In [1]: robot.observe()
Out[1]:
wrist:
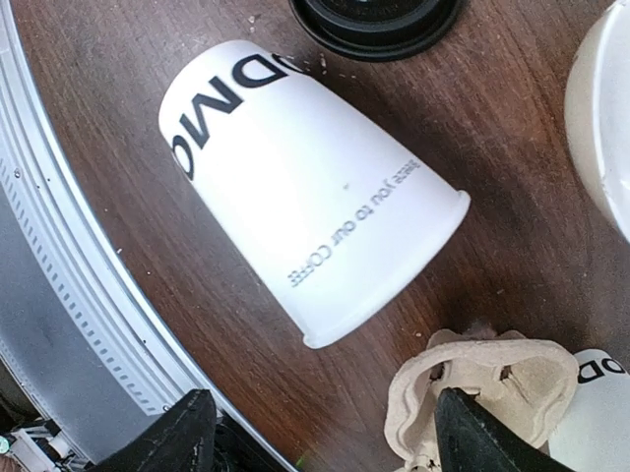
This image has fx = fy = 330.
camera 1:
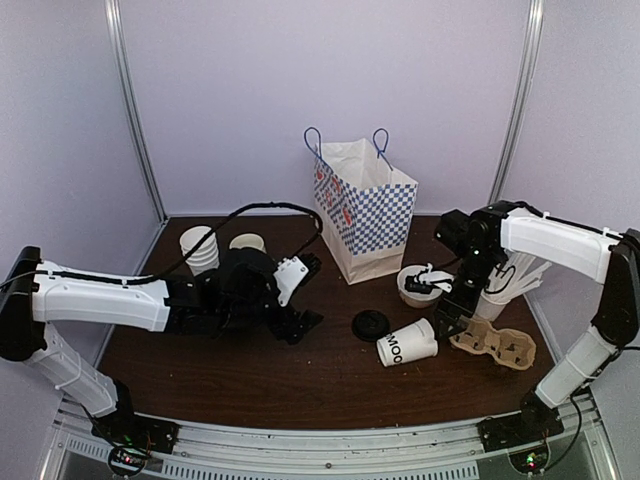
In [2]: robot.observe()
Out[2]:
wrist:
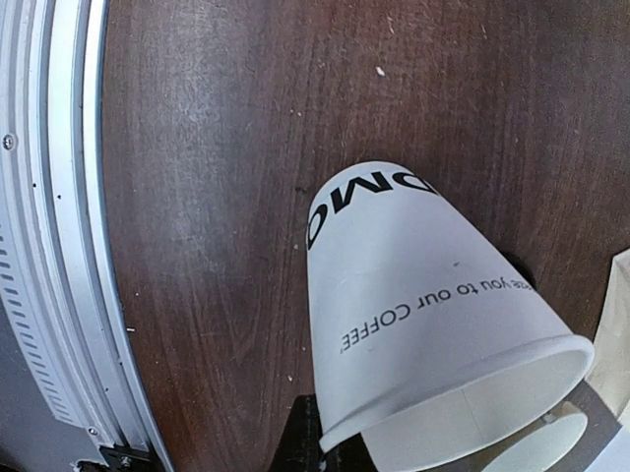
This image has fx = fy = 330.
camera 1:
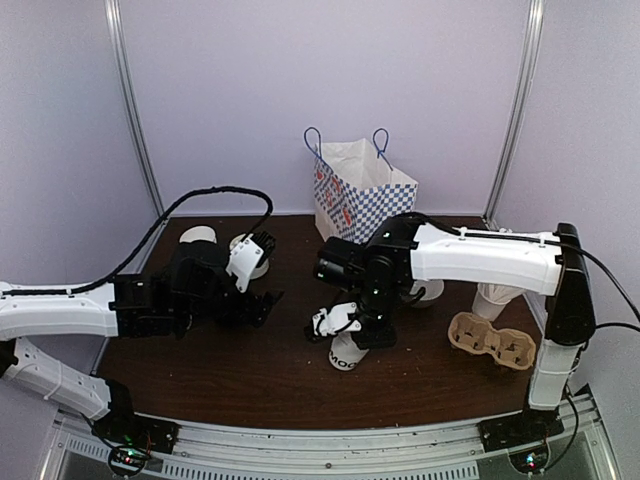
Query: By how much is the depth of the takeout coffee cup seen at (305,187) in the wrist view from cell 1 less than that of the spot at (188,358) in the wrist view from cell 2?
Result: 11.6 cm
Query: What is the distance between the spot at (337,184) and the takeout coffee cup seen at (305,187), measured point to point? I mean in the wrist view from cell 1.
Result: 0.9 cm
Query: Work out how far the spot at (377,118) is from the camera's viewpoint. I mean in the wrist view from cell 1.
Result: 15.8 cm
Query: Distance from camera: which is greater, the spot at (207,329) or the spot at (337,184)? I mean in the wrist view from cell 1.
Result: the spot at (207,329)
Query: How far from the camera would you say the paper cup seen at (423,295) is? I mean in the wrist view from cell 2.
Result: 6.9 cm
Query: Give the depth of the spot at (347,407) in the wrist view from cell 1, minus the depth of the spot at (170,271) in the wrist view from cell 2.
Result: 3.2 cm
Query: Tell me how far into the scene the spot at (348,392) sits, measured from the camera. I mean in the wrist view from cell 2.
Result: 6.3 cm
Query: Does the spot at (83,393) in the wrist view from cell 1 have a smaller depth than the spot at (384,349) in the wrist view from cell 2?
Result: no
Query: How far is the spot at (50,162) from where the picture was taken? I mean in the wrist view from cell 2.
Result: 15.8 cm
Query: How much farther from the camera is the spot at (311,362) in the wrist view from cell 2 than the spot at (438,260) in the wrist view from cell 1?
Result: 4.7 cm
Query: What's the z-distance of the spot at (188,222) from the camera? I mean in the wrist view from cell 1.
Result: 20.2 cm
